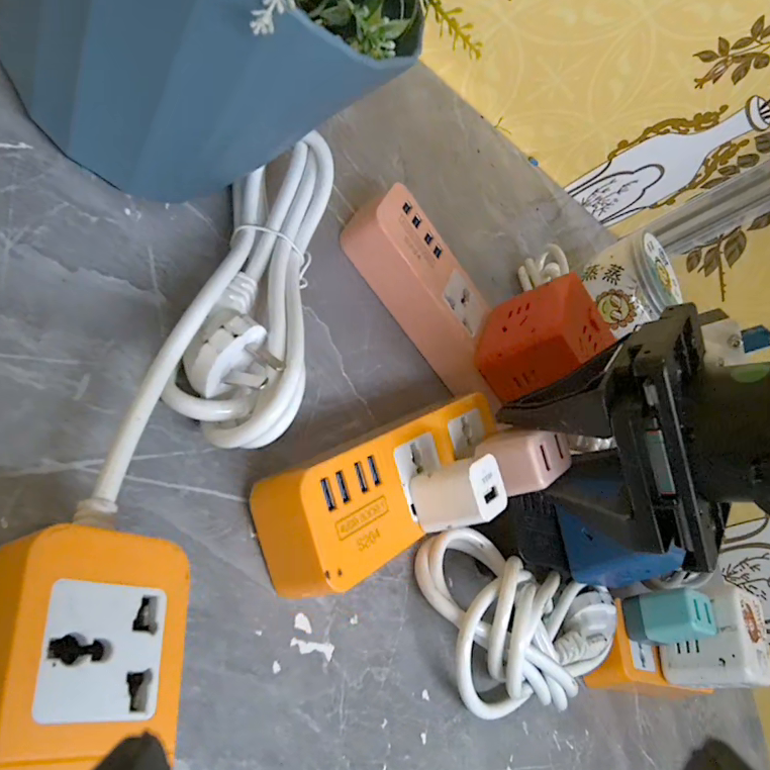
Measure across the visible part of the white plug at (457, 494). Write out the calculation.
Actual span ≈ 4.4 cm
Opposite edges: (412, 506), (505, 483)
Span in the image = √((505 - 412)² + (506 - 483)²) = 96 px
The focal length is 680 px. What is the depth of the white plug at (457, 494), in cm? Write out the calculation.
Depth = focal length · actual span / span in the image = 680 · 4.4 / 96 = 31.2 cm
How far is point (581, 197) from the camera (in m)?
0.828
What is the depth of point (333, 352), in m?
0.357
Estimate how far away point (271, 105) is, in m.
0.238
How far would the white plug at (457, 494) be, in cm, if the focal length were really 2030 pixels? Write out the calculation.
Depth = focal length · actual span / span in the image = 2030 · 4.4 / 96 = 93.0 cm
